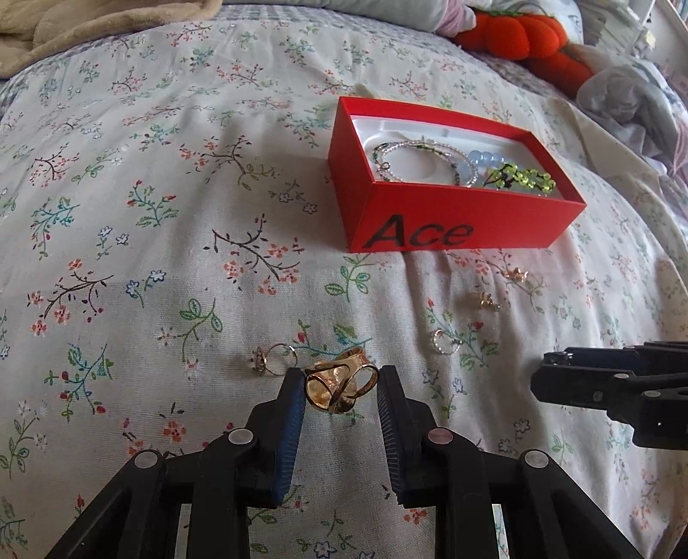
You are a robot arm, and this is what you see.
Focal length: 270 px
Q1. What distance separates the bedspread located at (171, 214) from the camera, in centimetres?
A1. 17.0 centimetres

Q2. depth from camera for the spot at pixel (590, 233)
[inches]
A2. 10.6 inches

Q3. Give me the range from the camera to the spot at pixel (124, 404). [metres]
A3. 0.112 metres

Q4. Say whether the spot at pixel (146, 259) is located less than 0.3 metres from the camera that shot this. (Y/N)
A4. Y

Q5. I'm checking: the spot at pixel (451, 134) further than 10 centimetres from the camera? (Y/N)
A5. Y

